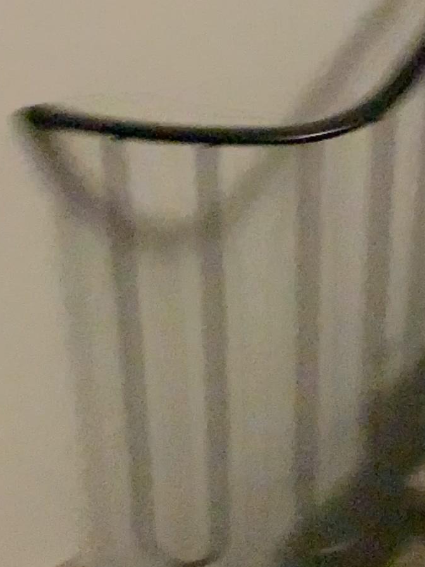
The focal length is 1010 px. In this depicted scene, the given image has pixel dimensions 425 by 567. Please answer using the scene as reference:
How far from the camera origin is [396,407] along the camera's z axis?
275 cm

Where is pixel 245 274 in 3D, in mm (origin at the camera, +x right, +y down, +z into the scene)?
(68, -19, 2076)

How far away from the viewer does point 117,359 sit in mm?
1872

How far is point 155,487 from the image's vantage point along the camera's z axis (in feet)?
6.75

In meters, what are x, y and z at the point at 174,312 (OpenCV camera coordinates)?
(-0.07, 0.06, 1.96)

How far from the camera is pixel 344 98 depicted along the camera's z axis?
216cm

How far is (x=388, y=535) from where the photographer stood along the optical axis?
2.91m

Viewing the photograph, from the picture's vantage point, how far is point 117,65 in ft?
5.51

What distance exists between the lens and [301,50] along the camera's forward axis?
203cm

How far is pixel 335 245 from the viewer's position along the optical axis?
2.30m

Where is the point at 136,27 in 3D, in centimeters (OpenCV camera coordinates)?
(-12, -42, 169)

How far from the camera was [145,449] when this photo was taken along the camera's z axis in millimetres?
2005
